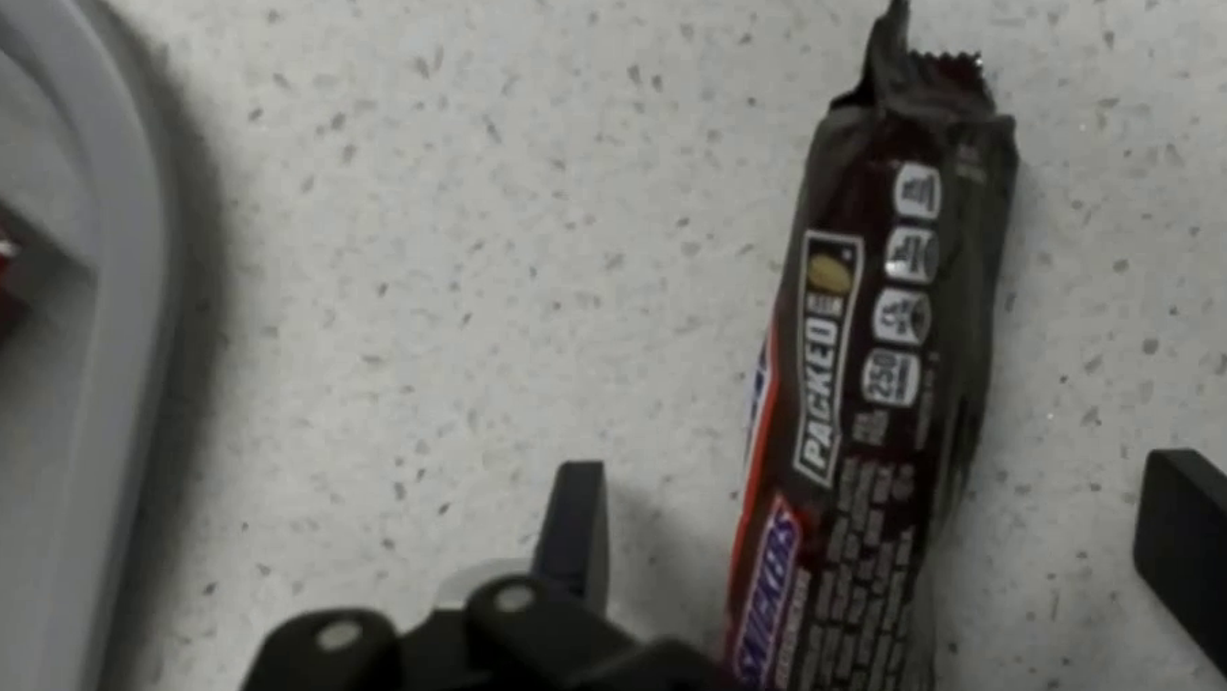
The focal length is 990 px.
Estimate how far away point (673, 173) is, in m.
0.165
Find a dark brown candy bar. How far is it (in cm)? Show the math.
Location: (868, 399)
Edges: (767, 338), (986, 379)
Size in pixels = sqrt((986 - 767)^2 + (379 - 338)^2) = 223 px
True size ≈ 3.3 cm
Depth = focal length * true size / size in pixels = 990 * 3.3 / 223 = 14.7 cm
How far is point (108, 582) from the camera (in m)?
0.163
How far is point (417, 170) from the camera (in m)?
0.167
